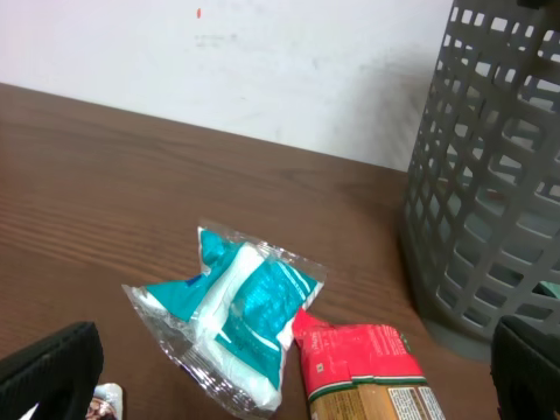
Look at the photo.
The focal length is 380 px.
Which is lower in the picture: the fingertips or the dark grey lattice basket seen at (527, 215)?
the fingertips
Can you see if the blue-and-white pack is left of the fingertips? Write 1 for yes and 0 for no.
1
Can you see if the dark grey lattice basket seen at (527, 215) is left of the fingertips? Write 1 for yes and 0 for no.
0
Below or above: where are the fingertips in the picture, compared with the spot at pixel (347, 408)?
above
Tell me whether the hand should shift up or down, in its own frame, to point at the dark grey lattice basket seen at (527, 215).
down
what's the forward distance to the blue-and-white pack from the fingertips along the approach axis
approximately 0.105 m
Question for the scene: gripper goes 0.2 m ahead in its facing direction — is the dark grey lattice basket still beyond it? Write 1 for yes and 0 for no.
0
